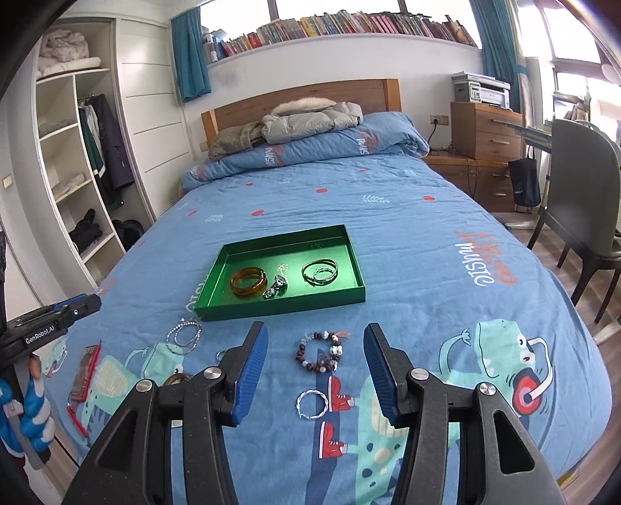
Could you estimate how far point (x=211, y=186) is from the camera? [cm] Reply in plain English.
In camera coordinates, point (x=211, y=186) has a depth of 125.0 centimeters.
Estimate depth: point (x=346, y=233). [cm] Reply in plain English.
Seen from the camera, point (x=346, y=233) lies at a depth of 51.0 centimeters.
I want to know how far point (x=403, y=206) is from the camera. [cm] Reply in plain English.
Point (x=403, y=206) sits 66.3 centimeters from the camera.
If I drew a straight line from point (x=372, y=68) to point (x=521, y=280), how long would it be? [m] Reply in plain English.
The direct distance between point (x=372, y=68) and point (x=521, y=280) works out to 1.766 meters.
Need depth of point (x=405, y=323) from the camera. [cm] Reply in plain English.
Measured from the camera, point (x=405, y=323) is 33.4 centimeters away.
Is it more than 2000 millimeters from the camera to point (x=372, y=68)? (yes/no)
No
